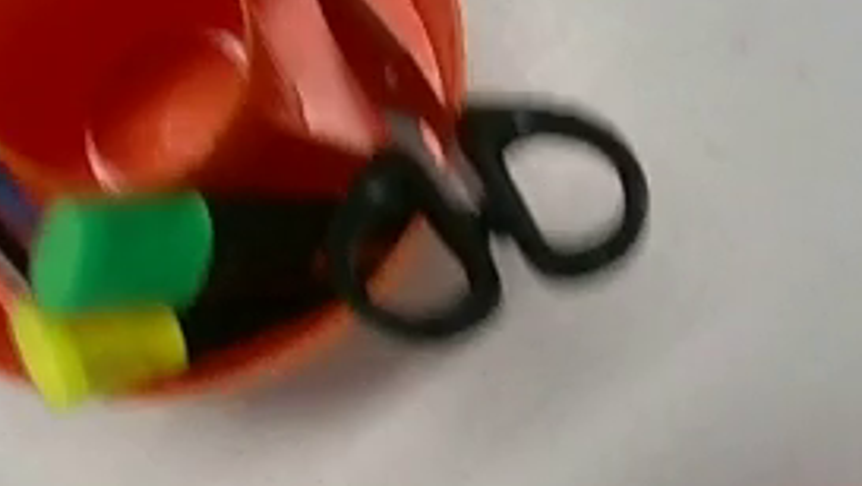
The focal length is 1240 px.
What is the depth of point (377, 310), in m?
0.29
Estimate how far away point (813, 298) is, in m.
0.36
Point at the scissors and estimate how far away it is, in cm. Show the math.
Position in the image: (462, 190)
Opposite edges: (357, 313), (477, 101)
Apparent span = sqrt((477 - 357)^2 + (313 - 101)^2) = 244 px
Physical span: about 5.9 cm
Depth = focal length * physical span / apparent span = 1240 * 5.9 / 244 = 30.0 cm
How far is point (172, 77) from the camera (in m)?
0.34
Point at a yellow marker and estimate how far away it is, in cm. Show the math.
Position in the image: (112, 351)
Opposite edges: (21, 354), (188, 361)
Apparent span = sqrt((188 - 21)^2 + (361 - 354)^2) = 167 px
Physical span: about 3.6 cm
Depth = focal length * physical span / apparent span = 1240 * 3.6 / 167 = 26.7 cm
